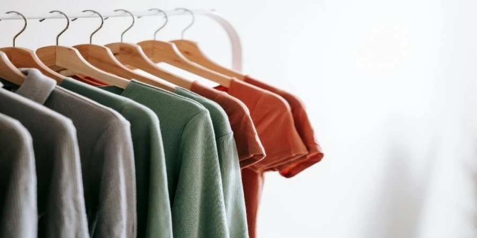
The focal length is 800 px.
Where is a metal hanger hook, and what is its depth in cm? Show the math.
Position in the image: (67, 23)
Opposite edges: (57, 45), (59, 10)
Size in the image = sqrt((59 - 57)^2 + (45 - 10)^2) = 35 px
True size ≈ 6.6 cm
Depth = focal length * true size / size in the image = 800 * 6.6 / 35 = 150.9 cm
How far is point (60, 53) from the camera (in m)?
1.52
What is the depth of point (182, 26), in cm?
222.6
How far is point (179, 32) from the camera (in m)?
2.22
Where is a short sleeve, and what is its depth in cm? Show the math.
Position in the image: (275, 132)
Opposite edges: (269, 93), (281, 164)
Size in the image = sqrt((281 - 269)^2 + (164 - 93)^2) = 72 px
True size ≈ 15.0 cm
Depth = focal length * true size / size in the image = 800 * 15.0 / 72 = 166.7 cm
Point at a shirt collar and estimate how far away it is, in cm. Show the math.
Position in the image: (36, 85)
Opposite edges: (19, 69), (50, 93)
Size in the image = sqrt((50 - 19)^2 + (93 - 69)^2) = 39 px
True size ≈ 6.3 cm
Depth = focal length * true size / size in the image = 800 * 6.3 / 39 = 129.2 cm
